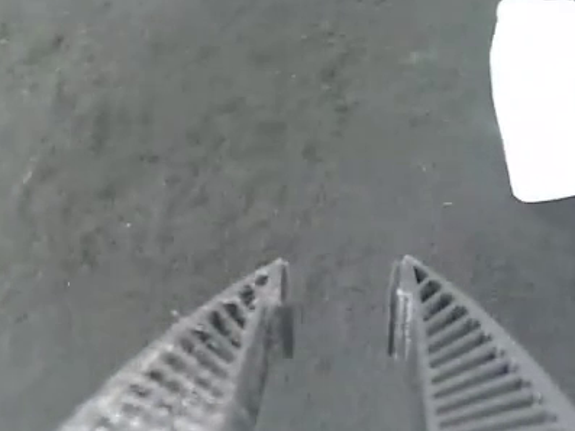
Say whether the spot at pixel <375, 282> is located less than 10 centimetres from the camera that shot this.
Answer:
no
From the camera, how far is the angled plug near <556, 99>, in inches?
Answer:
Maybe 6.5 inches.
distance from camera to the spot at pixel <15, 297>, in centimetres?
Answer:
It's about 20.6 centimetres away.
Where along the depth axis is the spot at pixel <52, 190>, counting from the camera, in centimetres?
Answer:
The camera is 21.3 centimetres from the spot at pixel <52, 190>.
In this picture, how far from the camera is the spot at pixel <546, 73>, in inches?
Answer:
Its depth is about 6.6 inches.
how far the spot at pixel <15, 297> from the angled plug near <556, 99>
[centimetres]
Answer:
About 16.5 centimetres apart.
